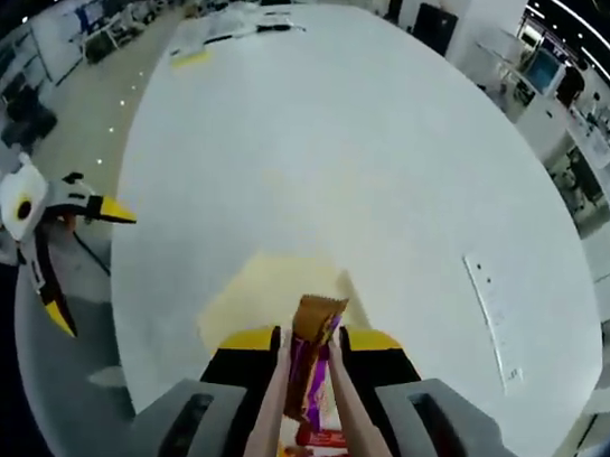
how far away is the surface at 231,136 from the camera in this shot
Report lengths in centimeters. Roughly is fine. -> 43
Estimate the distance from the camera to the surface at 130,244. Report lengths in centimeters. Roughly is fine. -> 32
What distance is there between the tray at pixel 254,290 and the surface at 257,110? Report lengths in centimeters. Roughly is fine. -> 38
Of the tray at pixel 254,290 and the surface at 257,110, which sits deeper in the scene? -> surface at 257,110
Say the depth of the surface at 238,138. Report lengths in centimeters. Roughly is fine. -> 42
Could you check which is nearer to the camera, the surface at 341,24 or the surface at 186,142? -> surface at 186,142
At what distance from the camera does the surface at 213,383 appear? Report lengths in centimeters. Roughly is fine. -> 6
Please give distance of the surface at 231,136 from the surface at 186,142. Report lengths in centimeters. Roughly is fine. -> 10
